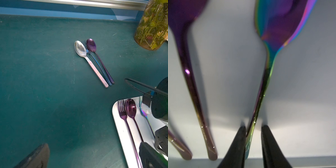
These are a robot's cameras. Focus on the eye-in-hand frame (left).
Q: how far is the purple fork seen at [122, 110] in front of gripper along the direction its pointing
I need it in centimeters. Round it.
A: 16
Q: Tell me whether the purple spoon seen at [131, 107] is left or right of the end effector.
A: right
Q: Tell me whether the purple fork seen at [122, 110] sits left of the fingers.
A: No.
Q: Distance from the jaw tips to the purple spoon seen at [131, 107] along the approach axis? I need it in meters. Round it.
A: 0.16
